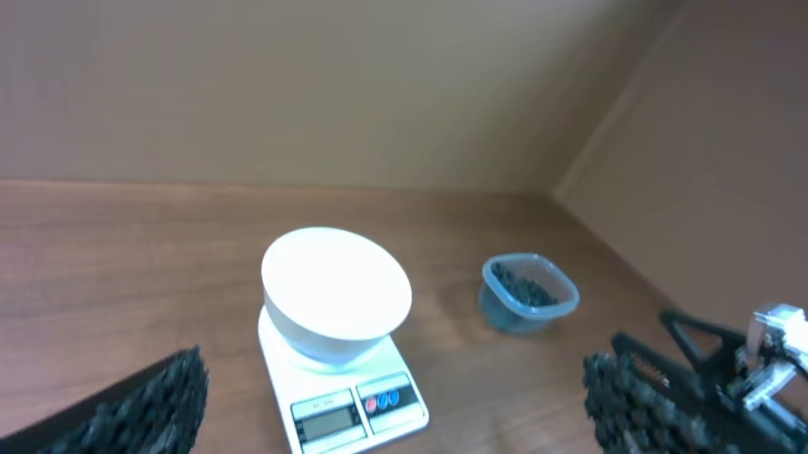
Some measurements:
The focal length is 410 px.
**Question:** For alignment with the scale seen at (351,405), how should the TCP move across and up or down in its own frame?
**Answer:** 55 mm to the left and 279 mm down

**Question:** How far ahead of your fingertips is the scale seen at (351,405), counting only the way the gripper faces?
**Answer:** 228 mm

